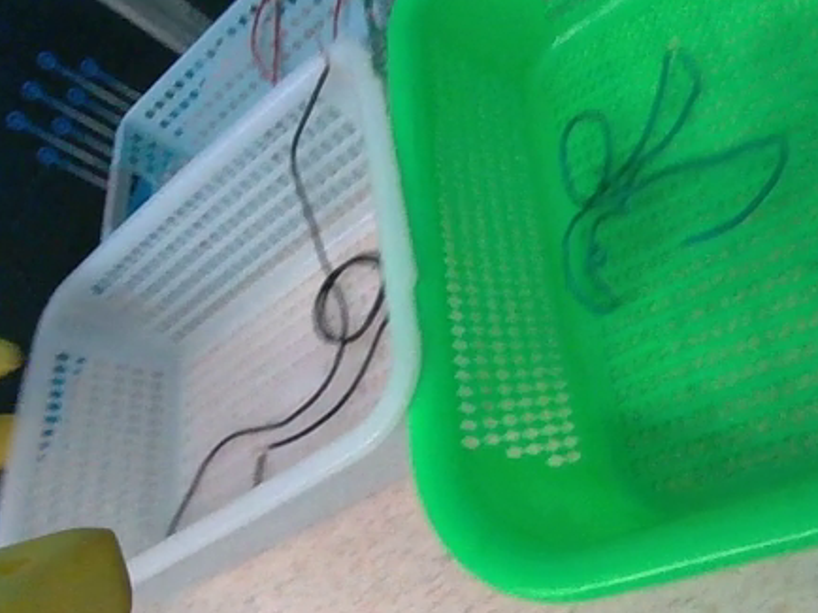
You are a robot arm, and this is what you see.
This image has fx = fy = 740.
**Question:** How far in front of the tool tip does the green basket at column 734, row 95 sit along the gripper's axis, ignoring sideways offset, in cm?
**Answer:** 30.8

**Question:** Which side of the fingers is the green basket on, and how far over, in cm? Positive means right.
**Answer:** 12.5

